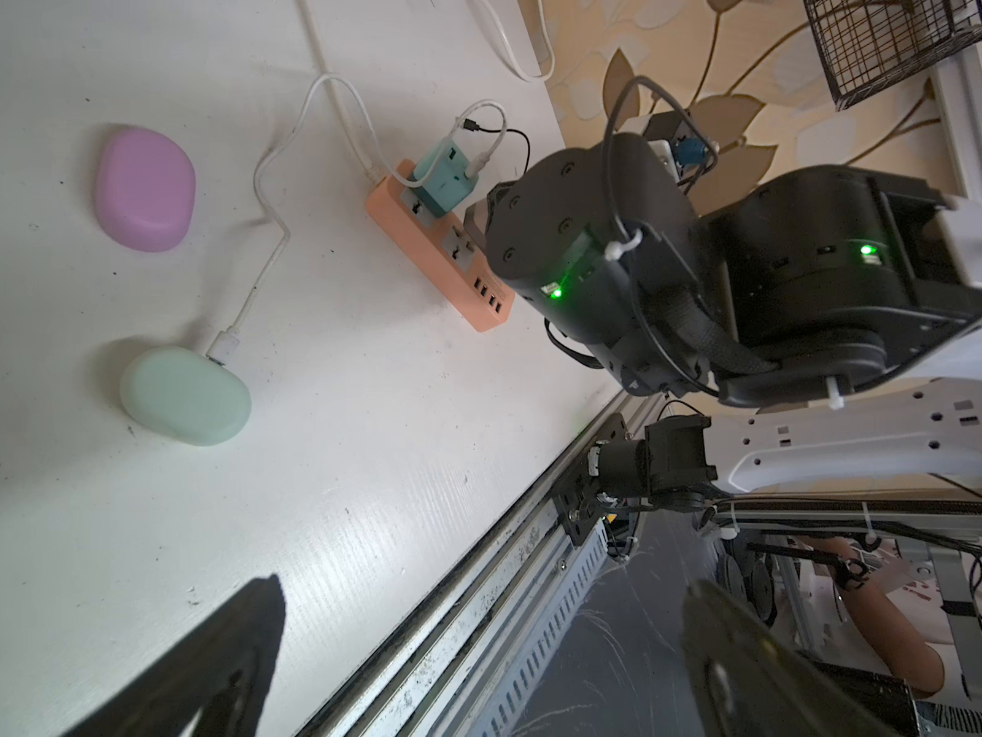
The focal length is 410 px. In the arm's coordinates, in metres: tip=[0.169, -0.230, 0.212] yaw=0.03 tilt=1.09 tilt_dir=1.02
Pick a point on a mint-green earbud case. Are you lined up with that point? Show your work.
Mint-green earbud case: pixel (185, 396)
Going straight down, the gripper lands at: (215, 565)
Offset right in the image ≈ -0.037 m
Offset up in the image ≈ 0.076 m
Image right, in the arm's axes = (cos(yaw), sin(yaw)) = (cos(0.03), sin(0.03)) = (1.000, 0.030)
Image up, in the arm's axes = (-sin(yaw), cos(yaw)) = (-0.030, 1.000)
Move = offset right × image right + offset up × image up = -0.037 × (1.000, 0.030) + 0.076 × (-0.030, 1.000) = (-0.039, 0.075) m
Goal = tip + move = (0.169, -0.230) + (-0.039, 0.075) = (0.130, -0.155) m
Length of the move = √((-0.039)² + 0.075²) = 0.085 m
Lined up (within 0.02 m)? 0.085 ≥ 0.02, so no
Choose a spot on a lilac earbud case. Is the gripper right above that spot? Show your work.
Lilac earbud case: pixel (145, 188)
Going straight down, the gripper lands at: (215, 565)
Offset right in the image ≈ -0.076 m
Offset up in the image ≈ 0.173 m
Image right, in the arm's axes = (cos(yaw), sin(yaw)) = (cos(0.03), sin(0.03)) = (1.000, 0.030)
Image up, in the arm's axes = (-sin(yaw), cos(yaw)) = (-0.030, 1.000)
Move = offset right × image right + offset up × image up = -0.076 × (1.000, 0.030) + 0.173 × (-0.030, 1.000) = (-0.081, 0.171) m
Goal = tip + move = (0.169, -0.230) + (-0.081, 0.171) = (0.088, -0.059) m
Length of the move = √((-0.081)² + 0.171²) = 0.189 m
Lined up (within 0.02 m)? 0.189 ≥ 0.02, so no
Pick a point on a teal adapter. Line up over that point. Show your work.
Teal adapter: pixel (436, 182)
Going straight down, the gripper lands at: (215, 565)
Offset right in the image ≈ 0.084 m
Offset up in the image ≈ 0.259 m
Image right, in the arm's axes = (cos(yaw), sin(yaw)) = (cos(0.03), sin(0.03)) = (1.000, 0.030)
Image up, in the arm's axes = (-sin(yaw), cos(yaw)) = (-0.030, 1.000)
Move = offset right × image right + offset up × image up = 0.084 × (1.000, 0.030) + 0.259 × (-0.030, 1.000) = (0.076, 0.262) m
Goal = tip + move = (0.169, -0.230) + (0.076, 0.262) = (0.245, 0.032) m
Length of the move = √(0.076² + 0.262²) = 0.273 m
Lined up before the move (within 0.02 m)? 0.273 ≥ 0.02, so no
